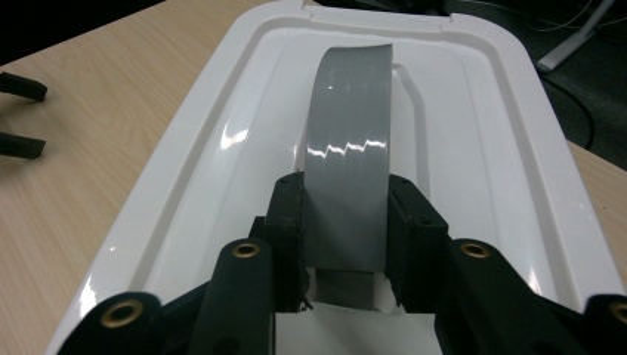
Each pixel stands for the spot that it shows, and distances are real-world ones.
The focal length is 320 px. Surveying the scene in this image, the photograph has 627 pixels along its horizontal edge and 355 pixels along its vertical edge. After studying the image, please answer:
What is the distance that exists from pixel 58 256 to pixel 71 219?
3.7 cm

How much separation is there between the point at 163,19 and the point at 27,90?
209 millimetres

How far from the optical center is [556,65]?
4.591 ft

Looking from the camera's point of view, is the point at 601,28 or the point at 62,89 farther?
the point at 601,28

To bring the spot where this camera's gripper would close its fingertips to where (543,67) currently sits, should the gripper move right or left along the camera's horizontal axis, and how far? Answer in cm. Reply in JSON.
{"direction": "right", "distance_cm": 99.3}

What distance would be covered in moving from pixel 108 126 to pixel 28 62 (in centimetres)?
19.2

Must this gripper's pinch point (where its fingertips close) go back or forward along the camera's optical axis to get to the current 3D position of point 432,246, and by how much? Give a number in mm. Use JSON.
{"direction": "back", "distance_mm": 54}

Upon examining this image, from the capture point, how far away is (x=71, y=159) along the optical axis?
0.349 meters

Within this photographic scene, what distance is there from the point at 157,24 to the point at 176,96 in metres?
0.169

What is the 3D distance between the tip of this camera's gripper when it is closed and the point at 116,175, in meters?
0.311

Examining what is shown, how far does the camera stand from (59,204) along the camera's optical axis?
1.035 ft

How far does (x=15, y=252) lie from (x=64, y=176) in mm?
83

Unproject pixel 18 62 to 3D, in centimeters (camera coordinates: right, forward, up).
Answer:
(-40.5, 44.0, 15.7)

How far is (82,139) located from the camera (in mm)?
363

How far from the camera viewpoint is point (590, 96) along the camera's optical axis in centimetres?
131.3

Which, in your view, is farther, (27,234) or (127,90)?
(127,90)

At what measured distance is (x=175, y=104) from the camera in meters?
0.392

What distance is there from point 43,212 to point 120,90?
17.5cm

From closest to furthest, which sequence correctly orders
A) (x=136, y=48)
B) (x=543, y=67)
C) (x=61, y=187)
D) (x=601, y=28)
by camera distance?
(x=61, y=187) → (x=136, y=48) → (x=543, y=67) → (x=601, y=28)

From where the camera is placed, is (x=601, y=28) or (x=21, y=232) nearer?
(x=21, y=232)

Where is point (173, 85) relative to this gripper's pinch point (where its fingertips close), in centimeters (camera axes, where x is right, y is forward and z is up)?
(-18.8, 30.0, 12.5)

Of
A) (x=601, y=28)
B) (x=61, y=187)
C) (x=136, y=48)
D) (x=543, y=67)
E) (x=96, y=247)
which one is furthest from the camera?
(x=601, y=28)

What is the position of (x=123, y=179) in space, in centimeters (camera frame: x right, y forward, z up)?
(-19.7, 33.3, -0.3)

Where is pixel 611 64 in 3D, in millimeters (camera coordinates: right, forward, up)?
(1336, 1432, 505)

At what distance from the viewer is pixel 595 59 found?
57.03 inches

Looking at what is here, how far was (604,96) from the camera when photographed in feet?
4.311

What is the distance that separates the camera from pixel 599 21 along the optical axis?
4.996ft
